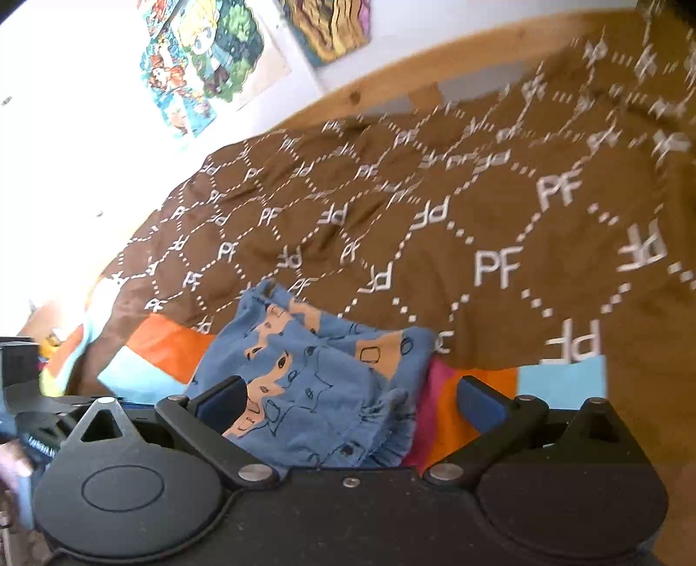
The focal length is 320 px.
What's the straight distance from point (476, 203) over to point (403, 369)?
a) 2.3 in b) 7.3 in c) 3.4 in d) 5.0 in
d
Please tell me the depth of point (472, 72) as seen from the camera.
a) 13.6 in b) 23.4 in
a
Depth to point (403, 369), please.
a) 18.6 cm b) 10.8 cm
a
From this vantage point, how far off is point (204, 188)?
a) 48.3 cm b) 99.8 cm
a
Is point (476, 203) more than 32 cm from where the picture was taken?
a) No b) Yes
a
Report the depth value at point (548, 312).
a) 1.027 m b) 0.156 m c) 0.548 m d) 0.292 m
b
